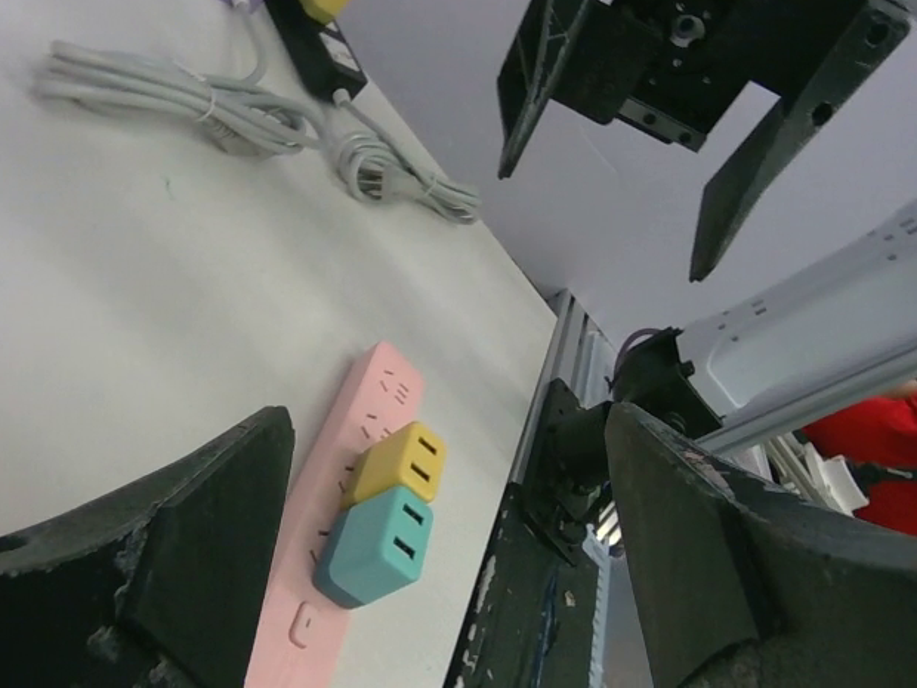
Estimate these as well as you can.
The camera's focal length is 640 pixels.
If you faced the camera, which of your ears, right or left, would be nearer to the pink socket strip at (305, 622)?
a: right b: left
a
To centre the pink socket strip in the shot, which way should the camera pan, left or right?
a: left b: right
a
